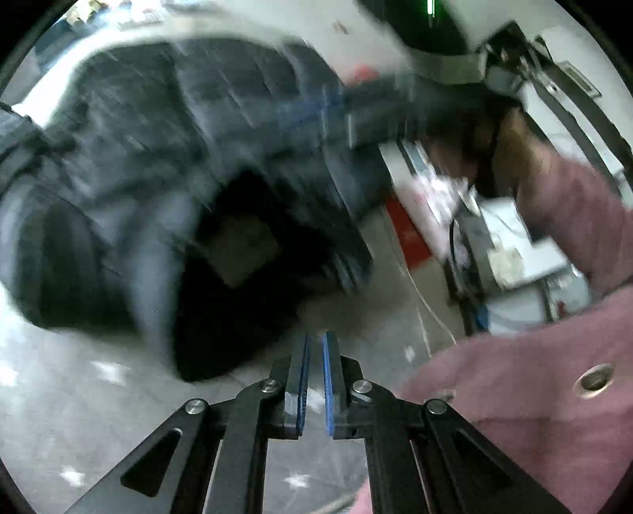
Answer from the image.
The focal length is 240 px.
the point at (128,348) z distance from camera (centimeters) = 17.3
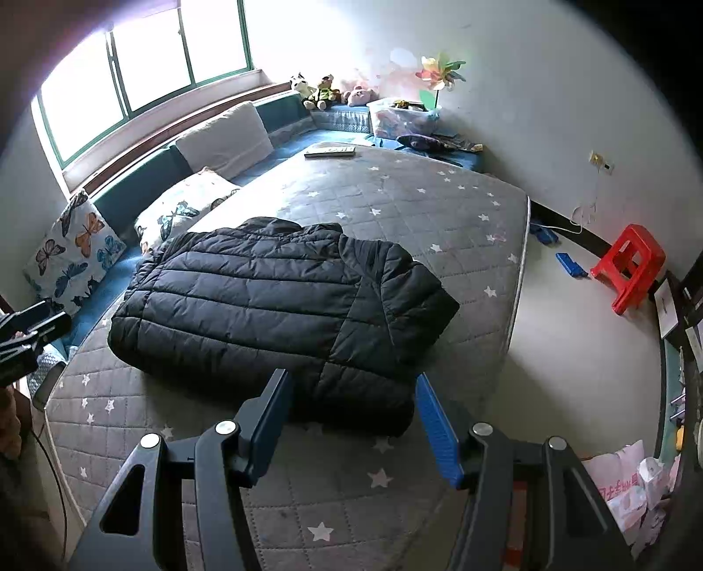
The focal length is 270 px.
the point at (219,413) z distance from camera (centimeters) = 28.5
